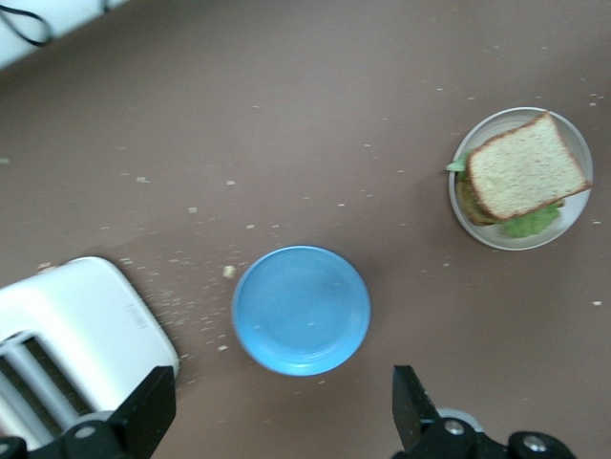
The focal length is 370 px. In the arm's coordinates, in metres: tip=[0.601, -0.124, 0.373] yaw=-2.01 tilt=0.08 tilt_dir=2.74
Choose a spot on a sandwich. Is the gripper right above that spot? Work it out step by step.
Sandwich: pixel (524, 172)
Spot straight below the gripper: (300, 230)
Error right in the picture ≈ 0.283 m
Error up in the picture ≈ 0.081 m
Picture right, in the arm's axes = (cos(yaw), sin(yaw)) = (cos(-2.01), sin(-2.01)) = (-0.425, -0.905)
Picture up, in the arm's axes = (-sin(yaw), cos(yaw)) = (0.905, -0.425)
Move = error right × picture right + error up × picture up = 0.283 × (-0.425, -0.905) + 0.081 × (0.905, -0.425) = (-0.047, -0.291) m
Target = tip + move = (0.601, -0.124) + (-0.047, -0.291) = (0.554, -0.415) m
Distance to move = √((-0.047)² + (-0.291)²) = 0.295 m
Lined up (within 0.02 m)? 0.295 ≥ 0.02, so no
